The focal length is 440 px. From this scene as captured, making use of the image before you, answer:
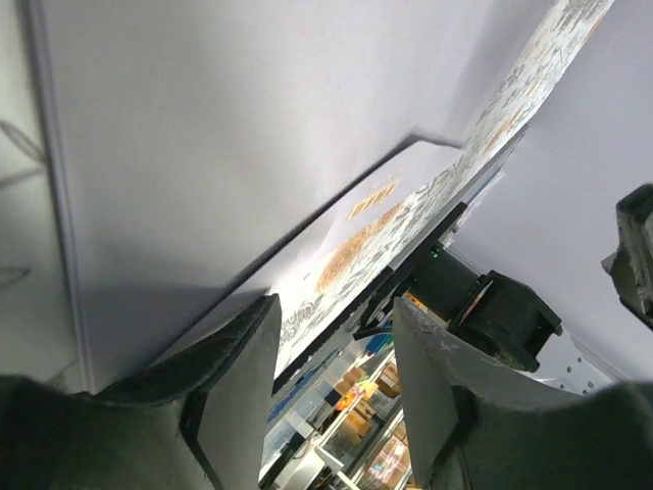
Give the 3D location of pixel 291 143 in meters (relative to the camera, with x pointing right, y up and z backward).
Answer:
(-0.008, 0.023, -0.100)

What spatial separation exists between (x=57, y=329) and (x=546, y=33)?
0.305 metres

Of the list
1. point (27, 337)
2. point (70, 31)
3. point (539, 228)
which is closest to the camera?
point (70, 31)

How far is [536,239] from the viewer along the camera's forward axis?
73.9 centimetres

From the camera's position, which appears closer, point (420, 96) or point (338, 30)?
point (338, 30)

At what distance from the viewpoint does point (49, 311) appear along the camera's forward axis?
0.236 ft

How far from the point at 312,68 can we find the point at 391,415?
420.8 cm

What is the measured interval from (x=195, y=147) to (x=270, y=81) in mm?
18

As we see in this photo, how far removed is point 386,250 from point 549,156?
1.556 ft

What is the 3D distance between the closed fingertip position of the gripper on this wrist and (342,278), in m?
0.097

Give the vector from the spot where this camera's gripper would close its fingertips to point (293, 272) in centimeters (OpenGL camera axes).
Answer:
(-1.4, 1.0, -1.3)

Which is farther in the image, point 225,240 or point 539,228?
point 539,228

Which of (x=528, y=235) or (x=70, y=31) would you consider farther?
(x=528, y=235)

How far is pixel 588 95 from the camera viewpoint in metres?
0.575

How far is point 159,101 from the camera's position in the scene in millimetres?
62

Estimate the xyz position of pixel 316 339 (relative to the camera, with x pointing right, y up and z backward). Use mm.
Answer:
(-7, -74, -343)

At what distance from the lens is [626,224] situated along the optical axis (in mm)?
147

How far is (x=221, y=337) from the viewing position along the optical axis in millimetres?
103

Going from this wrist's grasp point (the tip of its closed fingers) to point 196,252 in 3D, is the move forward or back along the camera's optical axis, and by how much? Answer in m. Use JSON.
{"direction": "back", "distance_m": 0.052}

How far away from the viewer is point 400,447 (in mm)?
3700

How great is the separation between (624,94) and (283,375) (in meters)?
0.555

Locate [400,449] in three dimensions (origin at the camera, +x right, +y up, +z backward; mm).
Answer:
(630, -1742, -3685)

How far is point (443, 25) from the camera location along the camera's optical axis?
126 mm

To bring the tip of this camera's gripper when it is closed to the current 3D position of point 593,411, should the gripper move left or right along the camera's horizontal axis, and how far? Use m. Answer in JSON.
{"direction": "right", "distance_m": 0.019}

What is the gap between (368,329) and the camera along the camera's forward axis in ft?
1.458

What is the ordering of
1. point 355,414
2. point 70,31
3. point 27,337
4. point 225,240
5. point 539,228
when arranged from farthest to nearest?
point 355,414
point 539,228
point 225,240
point 27,337
point 70,31

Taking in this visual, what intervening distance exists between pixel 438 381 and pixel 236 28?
6.6 centimetres
